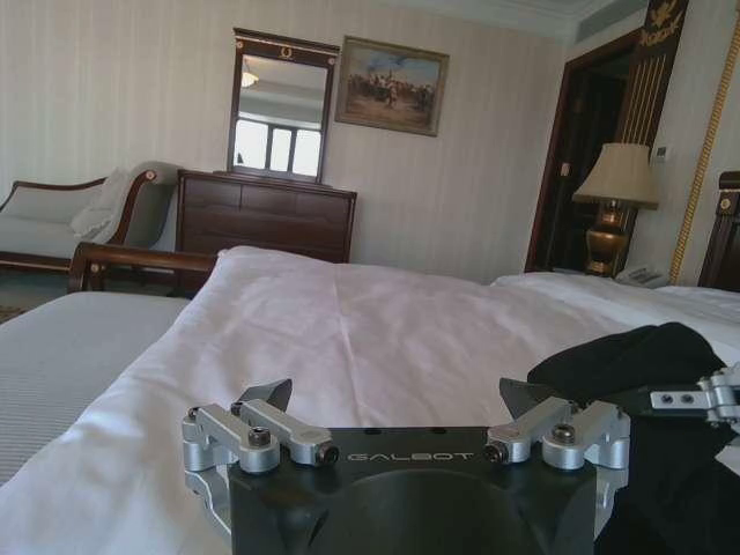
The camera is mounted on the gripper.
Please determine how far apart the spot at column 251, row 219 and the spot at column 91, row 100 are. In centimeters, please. ~144.9 cm
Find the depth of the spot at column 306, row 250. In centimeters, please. ~311.2 cm
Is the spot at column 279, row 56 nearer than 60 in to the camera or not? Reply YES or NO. NO
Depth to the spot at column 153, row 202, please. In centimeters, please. ~285.1 cm
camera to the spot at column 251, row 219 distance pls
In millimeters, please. ~3009 mm
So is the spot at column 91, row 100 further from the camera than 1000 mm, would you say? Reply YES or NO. YES
